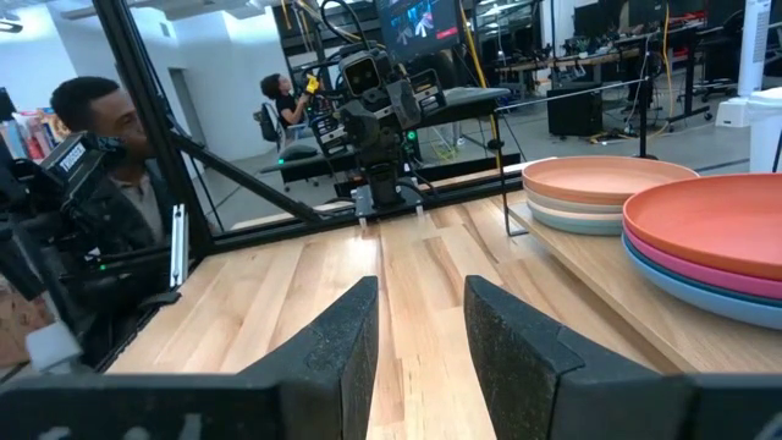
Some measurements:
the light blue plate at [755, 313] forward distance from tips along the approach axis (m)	0.11
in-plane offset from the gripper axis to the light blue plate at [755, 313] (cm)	21 right, 8 down
